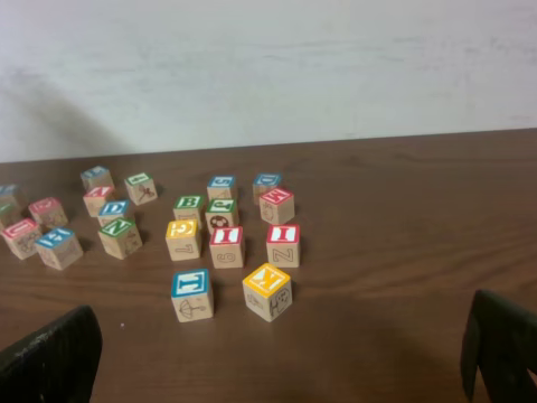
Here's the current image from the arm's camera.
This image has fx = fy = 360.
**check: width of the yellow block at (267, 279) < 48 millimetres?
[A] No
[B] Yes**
[B] Yes

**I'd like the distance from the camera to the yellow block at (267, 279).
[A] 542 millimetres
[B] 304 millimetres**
[B] 304 millimetres

